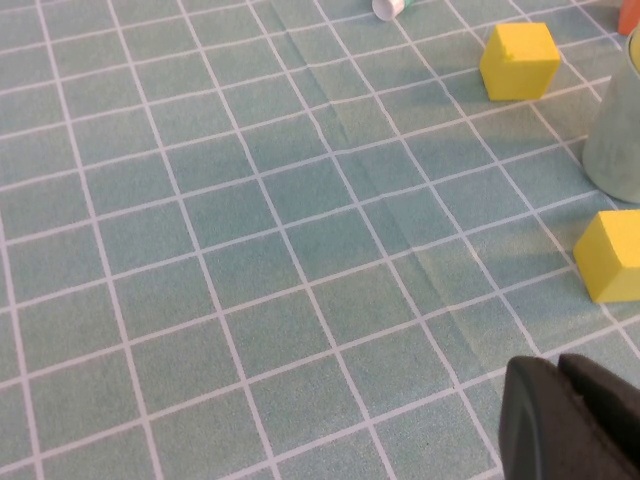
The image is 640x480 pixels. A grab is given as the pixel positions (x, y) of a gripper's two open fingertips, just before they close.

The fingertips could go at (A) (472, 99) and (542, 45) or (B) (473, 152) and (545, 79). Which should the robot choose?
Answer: A

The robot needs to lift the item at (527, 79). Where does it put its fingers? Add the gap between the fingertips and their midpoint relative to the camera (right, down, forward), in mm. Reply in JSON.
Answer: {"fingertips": [[476, 42], [555, 109]], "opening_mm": 76, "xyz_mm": [128, -115, 409]}

